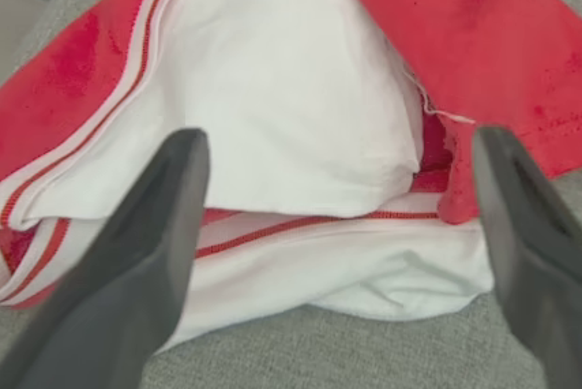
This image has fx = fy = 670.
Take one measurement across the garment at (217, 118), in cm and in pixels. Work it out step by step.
Physical size ~ 16.5 cm
Edge pixels: (98, 3), (420, 315)
Apparent size = sqrt((420 - 98)**2 + (315 - 3)**2) = 448 px
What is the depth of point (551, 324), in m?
0.075
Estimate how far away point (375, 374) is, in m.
0.225
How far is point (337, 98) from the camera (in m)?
0.212
